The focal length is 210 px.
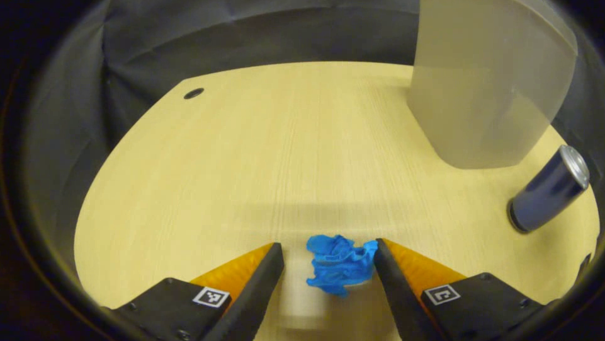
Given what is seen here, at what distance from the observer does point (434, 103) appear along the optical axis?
20.7 cm

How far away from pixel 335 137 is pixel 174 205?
0.23m

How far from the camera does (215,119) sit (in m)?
0.33

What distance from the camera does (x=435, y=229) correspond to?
0.520 ft

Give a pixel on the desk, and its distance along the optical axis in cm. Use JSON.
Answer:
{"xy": [272, 147], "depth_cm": 25.9}

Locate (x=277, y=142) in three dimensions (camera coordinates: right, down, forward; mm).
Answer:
(-34, -43, 267)

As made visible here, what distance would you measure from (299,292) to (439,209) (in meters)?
0.16

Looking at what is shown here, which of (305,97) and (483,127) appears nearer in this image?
(483,127)

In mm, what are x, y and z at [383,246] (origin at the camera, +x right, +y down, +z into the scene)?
(58, 64, 130)

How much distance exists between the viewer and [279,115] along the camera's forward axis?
1.022ft

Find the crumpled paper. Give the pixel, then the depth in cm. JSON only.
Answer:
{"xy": [340, 264], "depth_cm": 12.8}

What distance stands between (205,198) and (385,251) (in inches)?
7.62

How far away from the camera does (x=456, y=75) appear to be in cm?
14.0

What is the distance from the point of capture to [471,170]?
7.78 inches

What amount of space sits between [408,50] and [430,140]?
1.518ft

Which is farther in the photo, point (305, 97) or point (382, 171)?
point (305, 97)

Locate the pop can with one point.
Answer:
(548, 189)

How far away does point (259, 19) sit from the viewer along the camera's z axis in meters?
0.43

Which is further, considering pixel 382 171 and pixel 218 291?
pixel 382 171

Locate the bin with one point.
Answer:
[485,72]

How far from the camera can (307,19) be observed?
16.68 inches
